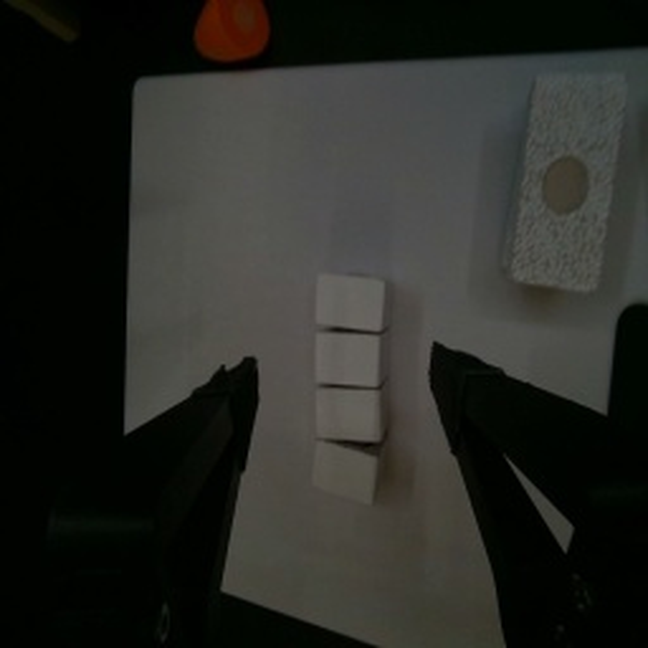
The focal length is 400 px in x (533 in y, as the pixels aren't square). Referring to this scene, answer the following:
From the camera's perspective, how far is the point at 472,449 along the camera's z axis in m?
0.120

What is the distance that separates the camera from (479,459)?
118 millimetres

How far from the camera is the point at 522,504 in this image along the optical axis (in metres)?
0.110

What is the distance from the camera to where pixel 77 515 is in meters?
0.071

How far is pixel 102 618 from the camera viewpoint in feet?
0.217

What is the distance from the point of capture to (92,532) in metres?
0.070

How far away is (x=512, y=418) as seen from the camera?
0.094 meters
